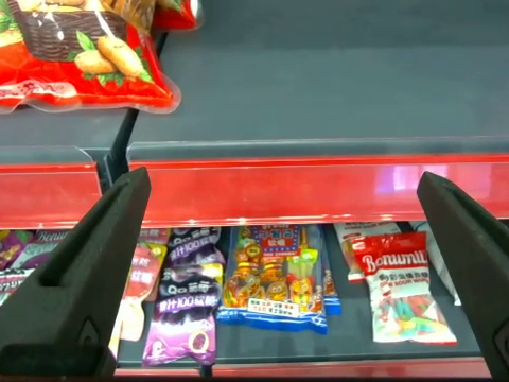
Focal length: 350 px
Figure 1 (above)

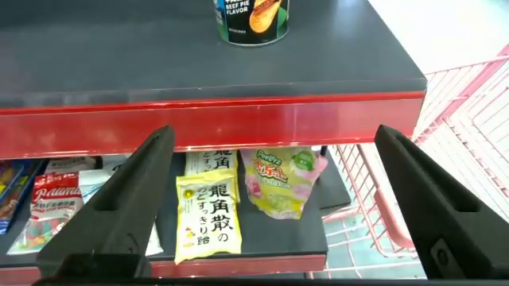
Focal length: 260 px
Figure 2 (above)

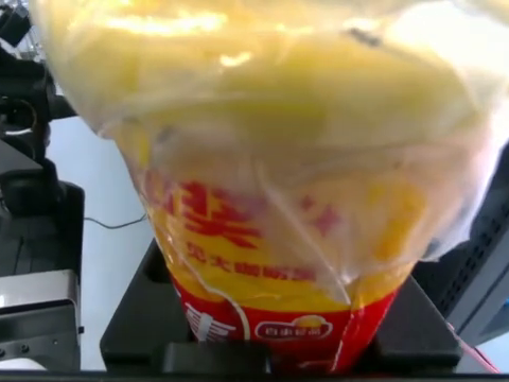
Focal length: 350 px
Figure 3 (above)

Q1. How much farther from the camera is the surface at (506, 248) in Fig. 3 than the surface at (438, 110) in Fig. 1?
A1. 19.9 cm.

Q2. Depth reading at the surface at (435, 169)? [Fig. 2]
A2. 8.9 cm.

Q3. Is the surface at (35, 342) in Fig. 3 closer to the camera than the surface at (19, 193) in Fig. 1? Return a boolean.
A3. False

